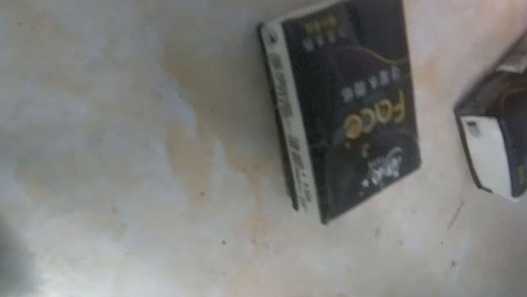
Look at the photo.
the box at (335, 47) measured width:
4.7cm
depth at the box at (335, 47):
11.5cm
